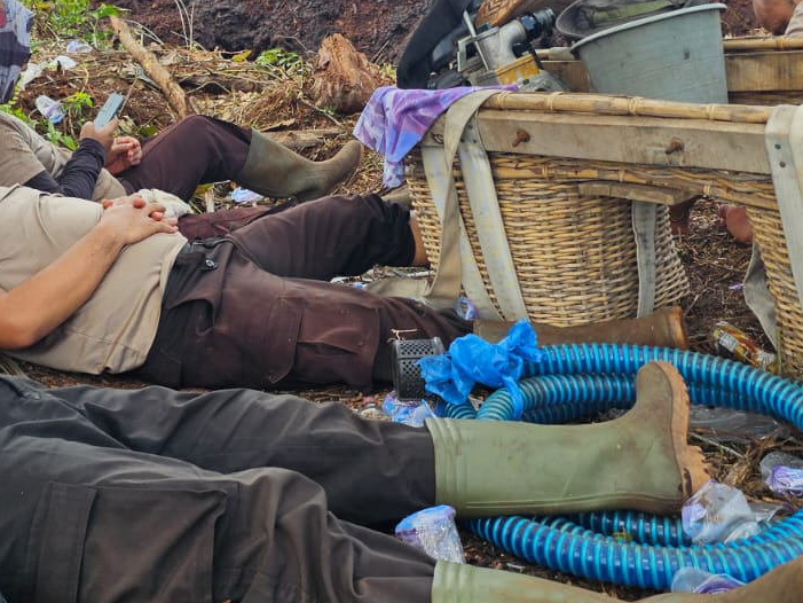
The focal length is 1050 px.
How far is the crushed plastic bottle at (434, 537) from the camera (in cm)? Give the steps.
Opposite edges: (394, 533), (458, 533)
Physical span: about 14.3 cm
Apparent span = 458 - 394 = 64 px
Depth = focal length * physical span / apparent span = 1050 * 14.3 / 64 = 234.6 cm
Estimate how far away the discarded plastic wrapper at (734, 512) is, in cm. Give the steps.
Opposite edges: (680, 512), (775, 512)
Physical span: about 21.7 cm
Apparent span = 775 - 680 = 95 px
Depth = focal length * physical span / apparent span = 1050 * 21.7 / 95 = 239.8 cm
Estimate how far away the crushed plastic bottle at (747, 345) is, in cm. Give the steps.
Opposite edges: (713, 327), (775, 370)
Physical span: about 23.0 cm
Apparent span = sqrt((775 - 713)^2 + (370 - 327)^2) = 75 px
Depth = focal length * physical span / apparent span = 1050 * 23.0 / 75 = 322.0 cm
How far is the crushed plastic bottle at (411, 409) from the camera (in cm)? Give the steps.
Opposite edges: (381, 403), (435, 415)
Physical span: about 16.1 cm
Apparent span = sqrt((435 - 381)^2 + (415 - 403)^2) = 55 px
Depth = focal length * physical span / apparent span = 1050 * 16.1 / 55 = 307.4 cm
